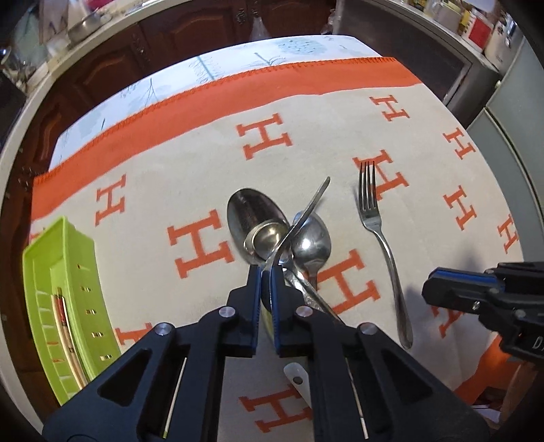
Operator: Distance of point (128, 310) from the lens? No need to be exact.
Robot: approximately 0.14 m
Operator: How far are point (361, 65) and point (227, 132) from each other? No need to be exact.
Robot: approximately 0.25 m
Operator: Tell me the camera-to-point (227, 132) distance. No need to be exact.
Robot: approximately 0.19 m
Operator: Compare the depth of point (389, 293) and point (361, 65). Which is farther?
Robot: point (361, 65)
